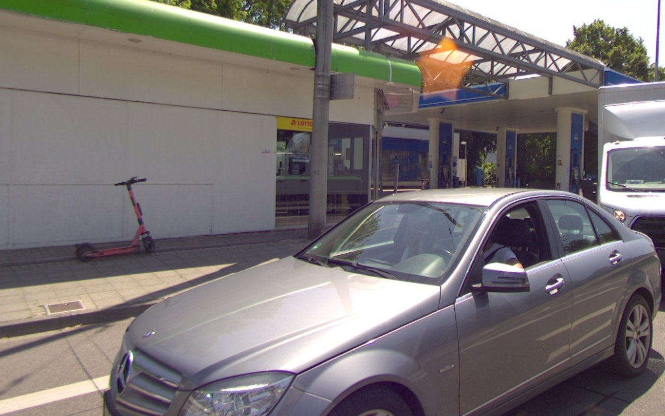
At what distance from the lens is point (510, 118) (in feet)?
98.7

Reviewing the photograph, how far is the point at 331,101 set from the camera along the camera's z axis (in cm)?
1117

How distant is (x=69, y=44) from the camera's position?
8.09m

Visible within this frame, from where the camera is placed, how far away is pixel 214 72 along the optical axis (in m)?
9.55

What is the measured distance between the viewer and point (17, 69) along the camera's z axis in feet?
25.3

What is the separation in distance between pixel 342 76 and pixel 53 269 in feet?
19.1

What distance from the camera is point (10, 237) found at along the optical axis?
26.0ft

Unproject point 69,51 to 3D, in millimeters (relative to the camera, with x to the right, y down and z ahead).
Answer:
(-4247, -2456, 8094)

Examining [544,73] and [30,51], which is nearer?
[30,51]

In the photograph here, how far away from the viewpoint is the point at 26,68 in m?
7.80

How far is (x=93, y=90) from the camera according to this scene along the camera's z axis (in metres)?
8.34

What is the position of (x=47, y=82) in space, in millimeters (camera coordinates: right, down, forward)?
(-4497, -1937, 7966)

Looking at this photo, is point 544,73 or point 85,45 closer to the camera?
point 85,45

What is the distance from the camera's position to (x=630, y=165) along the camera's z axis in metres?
7.81

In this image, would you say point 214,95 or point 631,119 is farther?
point 214,95

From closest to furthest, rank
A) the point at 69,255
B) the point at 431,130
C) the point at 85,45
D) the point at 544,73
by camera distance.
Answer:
the point at 69,255, the point at 85,45, the point at 544,73, the point at 431,130

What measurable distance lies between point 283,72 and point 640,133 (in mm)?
7052

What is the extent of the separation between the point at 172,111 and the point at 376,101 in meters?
5.58

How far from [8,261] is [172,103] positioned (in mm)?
3587

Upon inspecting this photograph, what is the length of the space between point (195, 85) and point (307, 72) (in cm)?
247

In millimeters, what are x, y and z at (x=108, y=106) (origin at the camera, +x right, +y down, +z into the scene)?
(-3813, -1687, 8530)

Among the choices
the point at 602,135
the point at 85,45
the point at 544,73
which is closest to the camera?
the point at 85,45

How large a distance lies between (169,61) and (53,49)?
5.95ft
